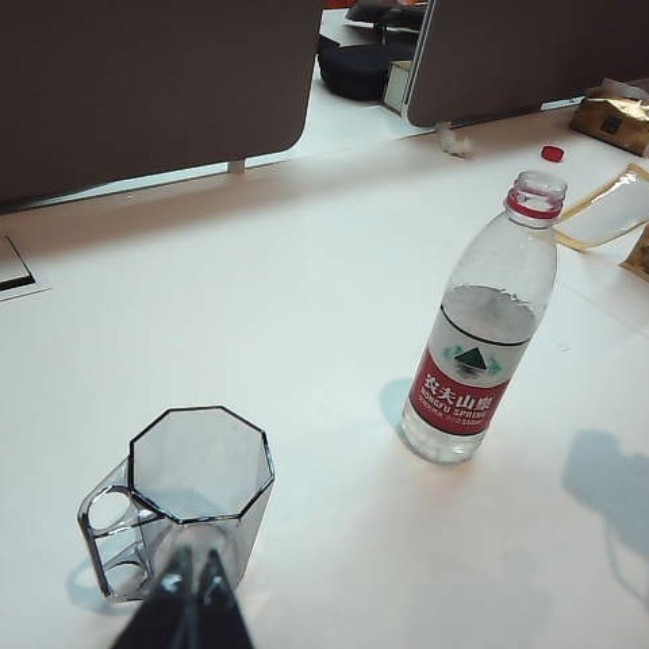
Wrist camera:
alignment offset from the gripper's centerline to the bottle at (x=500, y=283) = Right: 15.0 cm, down: 7.5 cm.
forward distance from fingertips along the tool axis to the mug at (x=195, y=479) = 23.2 cm.
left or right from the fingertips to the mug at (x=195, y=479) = Left.
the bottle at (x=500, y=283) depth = 36.5 cm.
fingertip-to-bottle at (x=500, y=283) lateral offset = Right: 15.0 cm.
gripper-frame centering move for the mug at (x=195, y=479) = Left: 3.4 cm, down: 19.8 cm.
